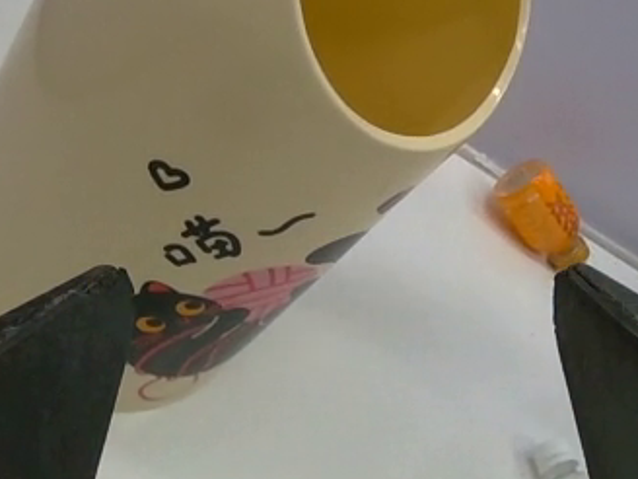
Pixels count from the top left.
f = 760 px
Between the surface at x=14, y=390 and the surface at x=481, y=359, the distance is 23in.
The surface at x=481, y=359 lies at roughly 25in from the camera.
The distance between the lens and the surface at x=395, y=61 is 16in.
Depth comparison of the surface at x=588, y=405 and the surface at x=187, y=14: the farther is the surface at x=187, y=14.
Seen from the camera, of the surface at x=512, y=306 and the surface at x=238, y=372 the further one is the surface at x=512, y=306.
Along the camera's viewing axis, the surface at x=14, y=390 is 4in out.
